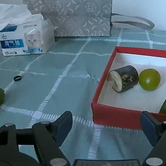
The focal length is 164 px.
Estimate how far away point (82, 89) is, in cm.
26.3
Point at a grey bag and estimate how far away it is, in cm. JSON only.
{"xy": [75, 17], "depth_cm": 47.1}
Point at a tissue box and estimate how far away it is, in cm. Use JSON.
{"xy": [25, 39], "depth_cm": 36.1}
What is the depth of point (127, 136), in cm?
18.1
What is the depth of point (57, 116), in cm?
20.8
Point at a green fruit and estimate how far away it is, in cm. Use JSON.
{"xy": [150, 80], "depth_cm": 23.9}
